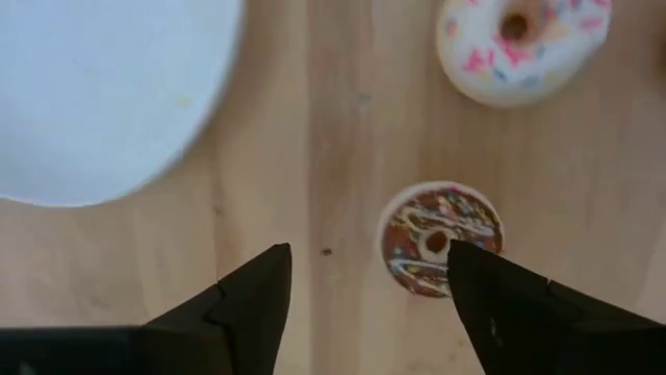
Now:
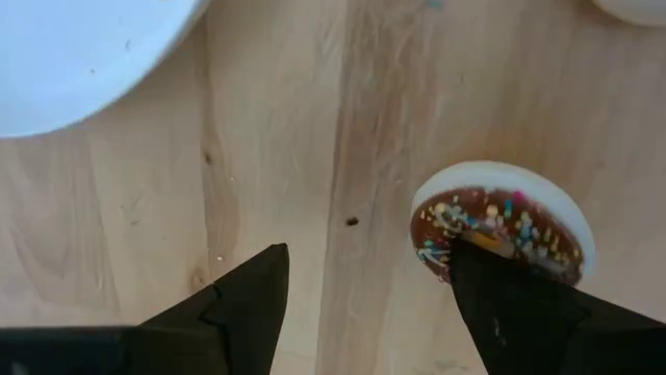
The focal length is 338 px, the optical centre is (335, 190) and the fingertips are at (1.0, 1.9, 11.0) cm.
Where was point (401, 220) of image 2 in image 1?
[364, 246]
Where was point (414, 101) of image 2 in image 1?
[361, 157]
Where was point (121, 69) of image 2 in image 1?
[153, 156]
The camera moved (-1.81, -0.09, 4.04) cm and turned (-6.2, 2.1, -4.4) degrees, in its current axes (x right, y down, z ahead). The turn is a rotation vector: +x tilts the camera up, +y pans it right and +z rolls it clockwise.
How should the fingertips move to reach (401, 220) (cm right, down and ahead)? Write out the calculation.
Same point in image 1: (364, 246)
Lens distortion: small
Without the rotation = (364, 246) rotated by (6.2, -2.1, 4.4) degrees = (348, 210)
Shift in x = 348 - 401 = -53 px
Pixels from centre = 348 - 335 = 13 px
Depth = (focal length * move right - pixels from centre * move ahead) / shift = (338 * (-1.81) - 13 * 4.04) / (-53) = (-611.78 - 52.52) / (-53) = -664.3 / (-53) = 12.5 cm
Right of the camera = (x - centre x) * depth / focal length = (401 - 335) * 12.5 / 338 = 2.4 cm
Down from the camera = (y - centre y) * depth / focal length = (220 - 190) * 12.5 / 338 = 1.1 cm
Offset = (right, down, depth) - fingertips = (2.4, 1.1, 12.5) - (1.0, 1.9, 11.0) = (1.4, -0.8, 1.5) cm
Would the fingertips close on that exact spot? no
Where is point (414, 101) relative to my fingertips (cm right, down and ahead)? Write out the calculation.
Same point in image 1: (361, 157)
Lens distortion: small
Without the rotation = (361, 157) rotated by (6.2, -2.1, 4.4) degrees = (353, 121)
Shift in x = 353 - 414 = -61 px
Pixels from centre = 353 - 335 = 18 px
Depth = (focal length * move right - pixels from centre * move ahead) / shift = (338 * (-1.81) - 18 * 4.04) / (-61) = (-611.78 - 72.72) / (-61) = -684.5 / (-61) = 11.2 cm
Right of the camera = (x - centre x) * depth / focal length = (414 - 335) * 11.2 / 338 = 2.6 cm
Down from the camera = (y - centre y) * depth / focal length = (101 - 190) * 11.2 / 338 = -2.9 cm
Offset = (right, down, depth) - fingertips = (2.6, -2.9, 11.2) - (1.0, 1.9, 11.0) = (1.6, -4.8, 0.2) cm
Would the fingertips close on that exact spot? no
